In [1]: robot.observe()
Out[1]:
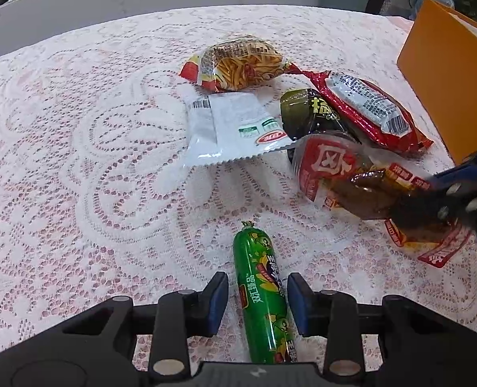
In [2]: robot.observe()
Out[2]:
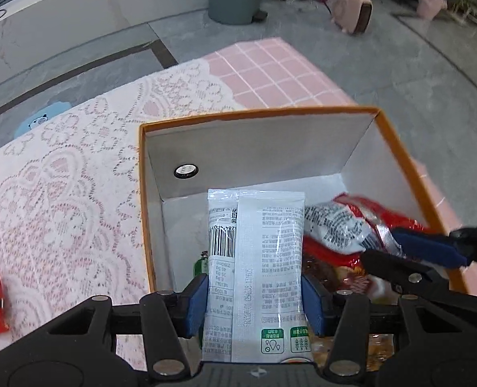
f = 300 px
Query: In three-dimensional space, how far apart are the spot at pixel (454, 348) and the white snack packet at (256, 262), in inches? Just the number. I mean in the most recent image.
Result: 3.9
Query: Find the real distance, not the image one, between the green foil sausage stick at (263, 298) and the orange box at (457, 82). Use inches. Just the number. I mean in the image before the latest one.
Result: 11.3
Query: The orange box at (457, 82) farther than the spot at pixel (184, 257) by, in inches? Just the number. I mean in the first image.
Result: 2.3
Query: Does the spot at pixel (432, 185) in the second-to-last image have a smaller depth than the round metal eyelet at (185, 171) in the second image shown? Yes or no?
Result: yes
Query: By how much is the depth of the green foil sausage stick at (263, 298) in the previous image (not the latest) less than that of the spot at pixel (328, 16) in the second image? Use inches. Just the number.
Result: 49.4
